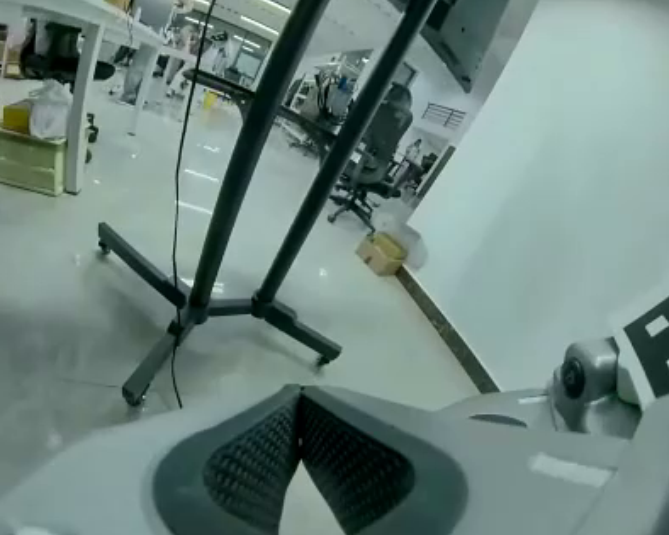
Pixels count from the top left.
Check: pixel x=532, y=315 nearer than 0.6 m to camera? no
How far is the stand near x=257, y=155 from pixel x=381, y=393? 0.814 m
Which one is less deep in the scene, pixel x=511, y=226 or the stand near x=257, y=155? the stand near x=257, y=155
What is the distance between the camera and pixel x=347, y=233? 1.960 m
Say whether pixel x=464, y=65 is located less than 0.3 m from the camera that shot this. no
